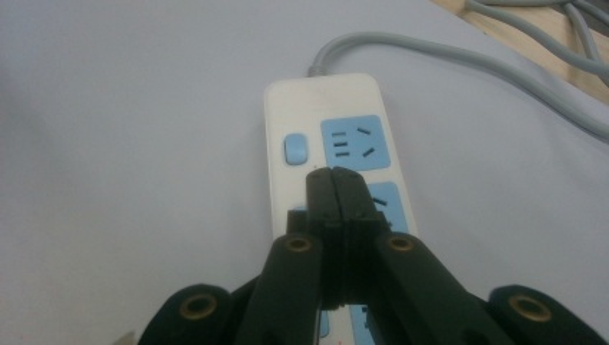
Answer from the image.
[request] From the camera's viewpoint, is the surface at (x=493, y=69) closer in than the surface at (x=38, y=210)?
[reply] No.
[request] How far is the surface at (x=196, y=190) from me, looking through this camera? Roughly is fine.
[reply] Close to 20 cm.
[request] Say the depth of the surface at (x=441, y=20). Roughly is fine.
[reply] That's 26 cm.
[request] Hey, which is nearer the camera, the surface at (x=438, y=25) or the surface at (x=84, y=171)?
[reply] The surface at (x=84, y=171) is in front.
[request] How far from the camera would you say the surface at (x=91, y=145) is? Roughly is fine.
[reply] The camera is 21 cm from the surface at (x=91, y=145).
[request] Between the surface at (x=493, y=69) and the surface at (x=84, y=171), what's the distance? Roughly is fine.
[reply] I get 30 cm.
